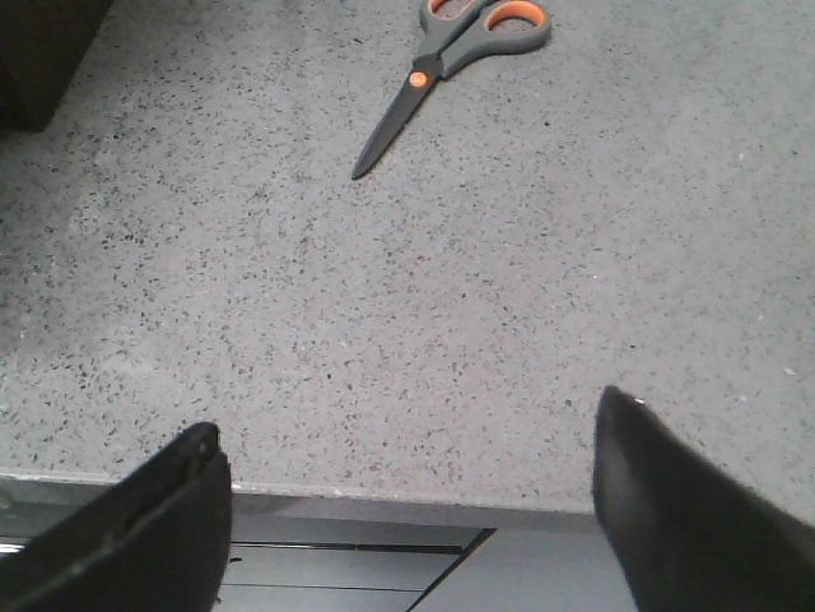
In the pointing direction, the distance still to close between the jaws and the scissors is 0.322 metres.
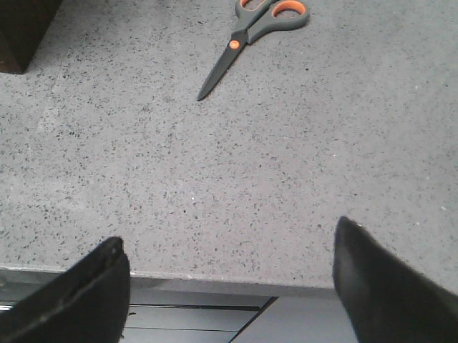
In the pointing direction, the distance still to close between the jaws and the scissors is 0.318 metres.
